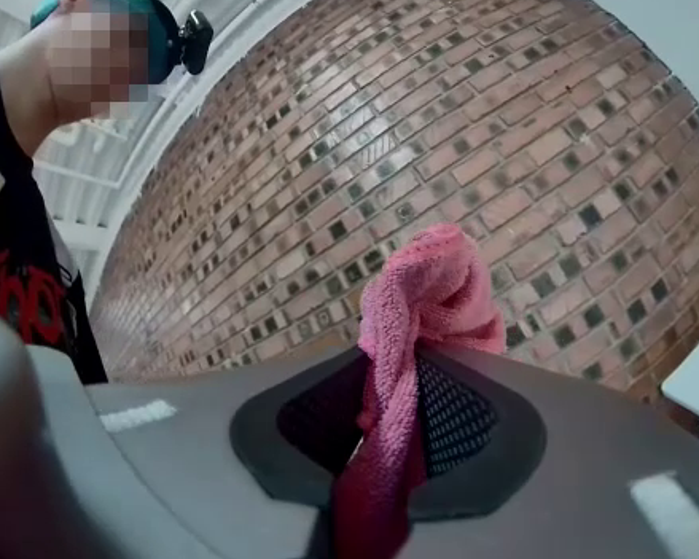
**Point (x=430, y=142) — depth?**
It's about 19.6 in away.

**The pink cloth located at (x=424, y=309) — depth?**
It's about 4.1 in away.

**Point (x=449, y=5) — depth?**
It's about 15.9 in away.

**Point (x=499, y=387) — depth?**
It's about 2.6 in away.

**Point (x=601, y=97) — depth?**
It's about 10.7 in away.

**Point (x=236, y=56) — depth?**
It's about 33.9 in away.

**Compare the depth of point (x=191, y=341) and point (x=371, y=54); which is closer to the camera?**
The nearer one is point (x=371, y=54).

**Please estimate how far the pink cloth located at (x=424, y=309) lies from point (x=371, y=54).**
They're about 32.8 in apart.

